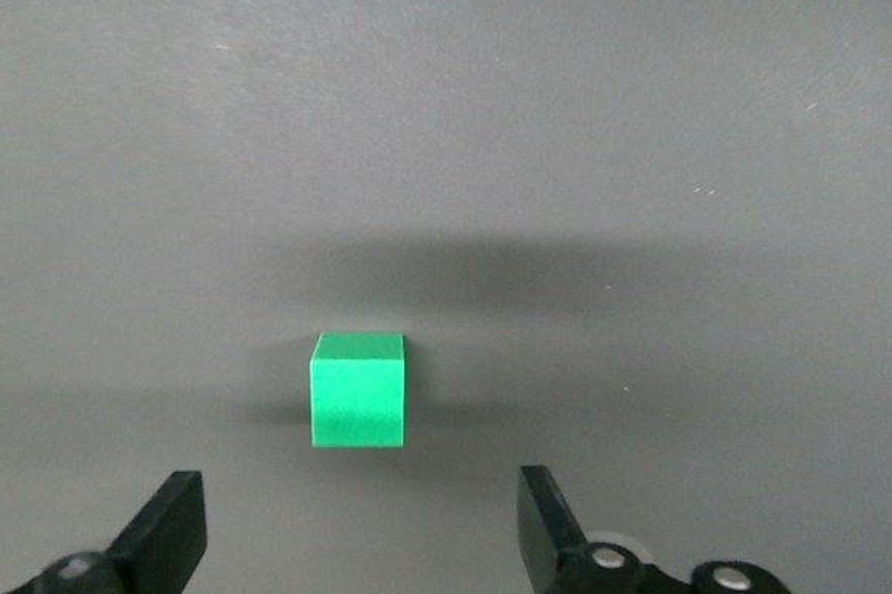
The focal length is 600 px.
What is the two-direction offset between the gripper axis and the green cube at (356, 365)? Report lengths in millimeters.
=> 5 left, then 30 up
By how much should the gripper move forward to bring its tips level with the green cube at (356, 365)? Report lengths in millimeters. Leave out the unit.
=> 52
